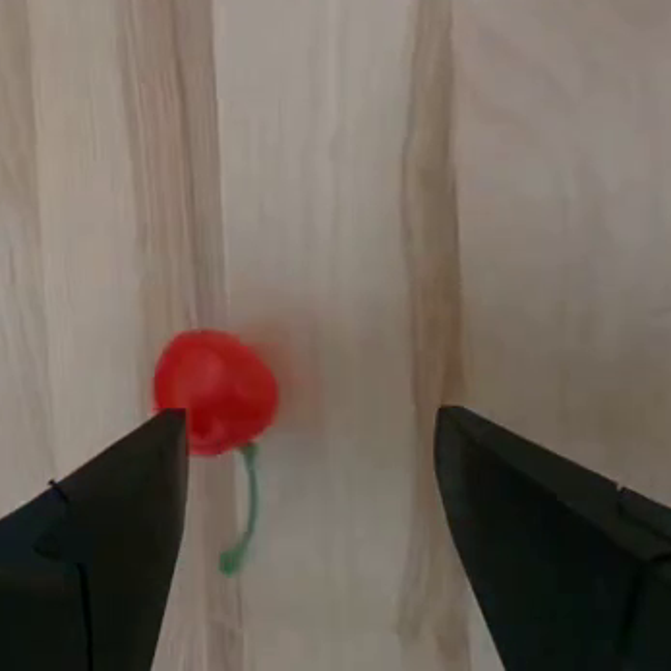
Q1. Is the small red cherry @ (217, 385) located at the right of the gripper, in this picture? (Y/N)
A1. N.

